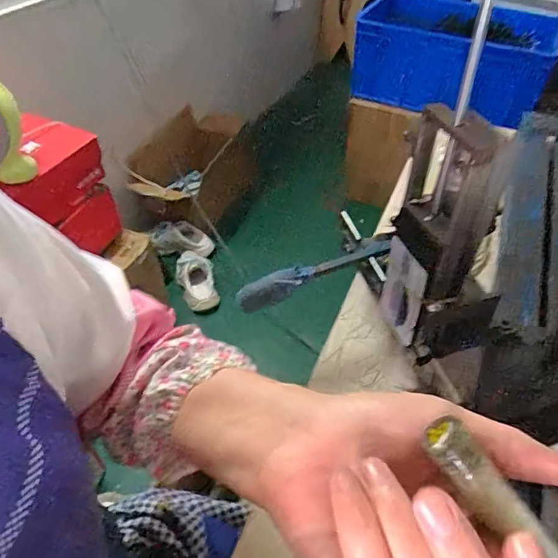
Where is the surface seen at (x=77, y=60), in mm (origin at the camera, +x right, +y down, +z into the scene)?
(-561, -612, 1337)

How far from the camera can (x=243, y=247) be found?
1478 mm

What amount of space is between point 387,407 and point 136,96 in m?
1.40

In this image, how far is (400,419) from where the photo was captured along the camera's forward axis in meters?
0.20

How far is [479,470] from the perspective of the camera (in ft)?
0.60

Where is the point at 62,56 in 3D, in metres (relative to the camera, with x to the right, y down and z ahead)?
(-0.606, -0.625, 1.343)

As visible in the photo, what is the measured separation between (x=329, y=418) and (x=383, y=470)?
37 millimetres

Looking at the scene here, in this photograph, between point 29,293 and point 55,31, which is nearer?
point 29,293

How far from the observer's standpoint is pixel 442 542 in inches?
6.03

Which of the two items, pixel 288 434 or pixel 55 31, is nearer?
pixel 288 434

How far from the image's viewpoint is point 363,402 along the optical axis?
21.5 cm

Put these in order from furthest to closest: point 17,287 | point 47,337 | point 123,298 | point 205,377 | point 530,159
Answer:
point 530,159 → point 123,298 → point 205,377 → point 47,337 → point 17,287

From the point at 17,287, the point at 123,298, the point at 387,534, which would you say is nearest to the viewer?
the point at 387,534

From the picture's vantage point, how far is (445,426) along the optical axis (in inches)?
7.26

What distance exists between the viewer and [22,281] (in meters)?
0.24

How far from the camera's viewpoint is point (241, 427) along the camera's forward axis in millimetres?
239

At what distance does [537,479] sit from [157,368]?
22.3 cm

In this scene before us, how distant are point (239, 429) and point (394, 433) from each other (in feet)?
0.27

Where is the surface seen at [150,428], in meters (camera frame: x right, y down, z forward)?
(-0.079, 0.092, 0.296)

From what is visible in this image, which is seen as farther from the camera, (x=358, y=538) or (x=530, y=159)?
(x=530, y=159)

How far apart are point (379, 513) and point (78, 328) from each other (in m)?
0.20

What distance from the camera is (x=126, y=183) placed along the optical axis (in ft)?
4.88
